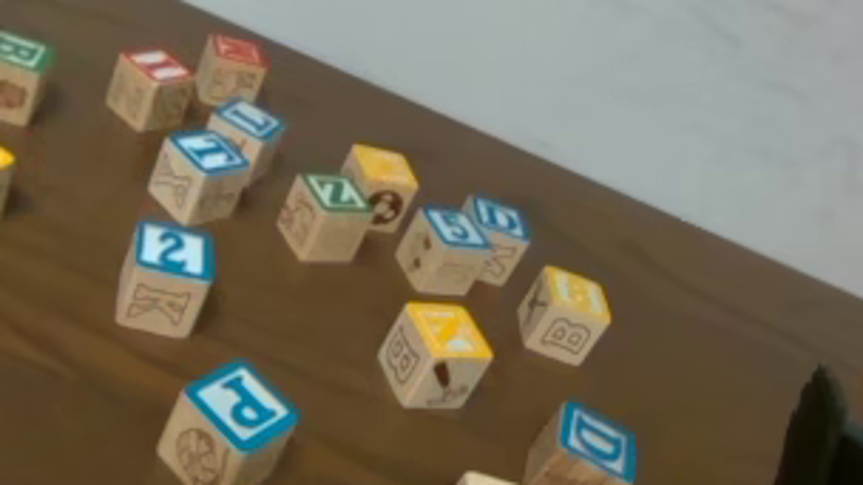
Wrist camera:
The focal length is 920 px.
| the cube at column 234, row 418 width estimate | 4.1 centimetres |
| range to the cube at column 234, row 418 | 29.1 centimetres |
